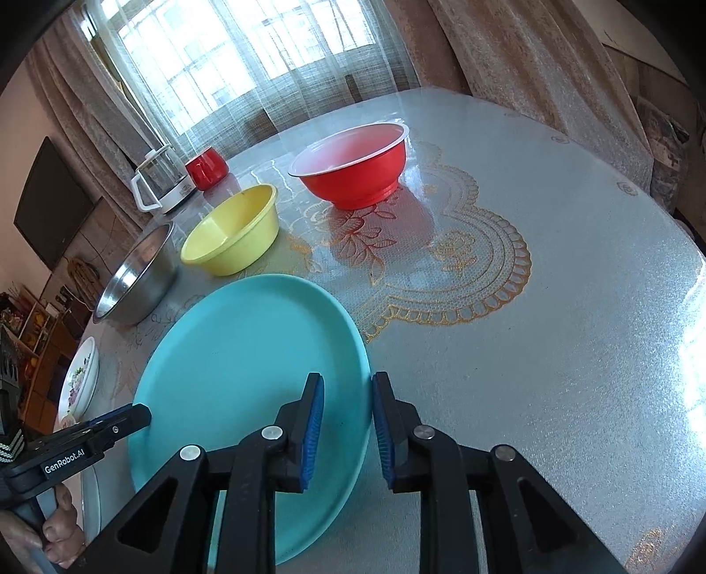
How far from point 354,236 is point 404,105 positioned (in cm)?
46.3

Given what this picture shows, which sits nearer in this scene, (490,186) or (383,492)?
(383,492)

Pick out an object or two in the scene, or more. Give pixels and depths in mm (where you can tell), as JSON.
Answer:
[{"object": "table", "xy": [574, 309], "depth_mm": 124}, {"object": "dark screen", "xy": [53, 203]}]

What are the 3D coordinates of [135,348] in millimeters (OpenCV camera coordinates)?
(-269, 51, 266)

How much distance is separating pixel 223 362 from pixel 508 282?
0.21 meters

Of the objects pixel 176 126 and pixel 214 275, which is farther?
pixel 176 126

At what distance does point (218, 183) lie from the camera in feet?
1.82

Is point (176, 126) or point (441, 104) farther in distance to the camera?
point (176, 126)

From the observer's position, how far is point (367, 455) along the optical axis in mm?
116

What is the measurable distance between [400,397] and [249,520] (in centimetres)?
10.7

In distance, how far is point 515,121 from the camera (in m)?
0.29

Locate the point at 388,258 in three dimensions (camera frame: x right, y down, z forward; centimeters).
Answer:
(3.1, -3.7, 20.2)

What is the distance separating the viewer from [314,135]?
50.0 cm

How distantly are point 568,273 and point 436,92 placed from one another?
0.63 m

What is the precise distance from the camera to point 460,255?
180 millimetres

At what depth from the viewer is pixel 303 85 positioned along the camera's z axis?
714mm

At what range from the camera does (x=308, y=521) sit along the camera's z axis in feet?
0.32

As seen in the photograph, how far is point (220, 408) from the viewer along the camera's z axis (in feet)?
0.54
